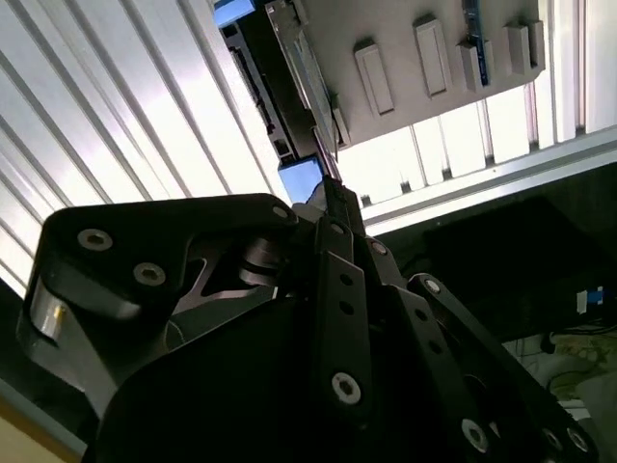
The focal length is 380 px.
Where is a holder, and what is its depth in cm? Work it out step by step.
Location: (442, 58)
Opposite edges: (426, 21), (440, 91)
Apparent span = √((440 − 426)² + (91 − 21)²) = 71 px
True span ≈ 5.2 cm
Depth = focal length × true span ÷ apparent span = 380 × 5.2 ÷ 71 = 27.8 cm
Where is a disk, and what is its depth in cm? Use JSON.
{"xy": [280, 88], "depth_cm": 17.0}
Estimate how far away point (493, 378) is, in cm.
9.5
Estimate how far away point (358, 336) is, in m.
0.08
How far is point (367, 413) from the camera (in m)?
0.06
